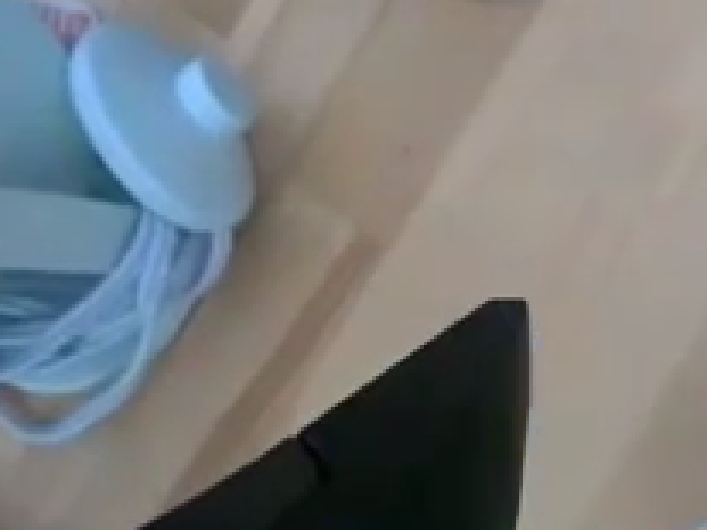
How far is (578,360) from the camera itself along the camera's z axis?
12.29 inches

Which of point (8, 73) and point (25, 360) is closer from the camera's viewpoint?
point (8, 73)

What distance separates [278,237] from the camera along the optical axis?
0.366m

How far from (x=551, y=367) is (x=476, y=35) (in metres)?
0.104

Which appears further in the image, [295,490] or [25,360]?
[25,360]

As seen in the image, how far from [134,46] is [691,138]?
163mm

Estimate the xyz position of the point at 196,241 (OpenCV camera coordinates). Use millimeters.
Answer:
(-43, -8, 340)

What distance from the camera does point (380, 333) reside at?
0.345 m

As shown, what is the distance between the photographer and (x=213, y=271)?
0.351 meters

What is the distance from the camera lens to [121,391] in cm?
36.3

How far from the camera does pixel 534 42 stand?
1.076ft

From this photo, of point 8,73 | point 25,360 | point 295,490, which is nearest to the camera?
point 295,490

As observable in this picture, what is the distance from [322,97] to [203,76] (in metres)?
0.046

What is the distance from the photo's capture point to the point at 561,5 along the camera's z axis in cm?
32.4

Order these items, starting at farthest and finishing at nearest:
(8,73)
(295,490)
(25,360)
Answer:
(25,360)
(8,73)
(295,490)

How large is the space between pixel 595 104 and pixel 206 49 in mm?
141

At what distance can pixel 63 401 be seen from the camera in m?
0.391

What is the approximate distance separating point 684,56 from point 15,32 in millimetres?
185

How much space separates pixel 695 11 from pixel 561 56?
4.2cm

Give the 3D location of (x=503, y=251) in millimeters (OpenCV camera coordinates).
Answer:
(45, -4, 327)

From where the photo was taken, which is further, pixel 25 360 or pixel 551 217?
pixel 25 360

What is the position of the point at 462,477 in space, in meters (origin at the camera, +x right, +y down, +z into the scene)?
(0.008, 0.015, 0.080)

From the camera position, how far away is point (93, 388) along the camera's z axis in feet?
1.251
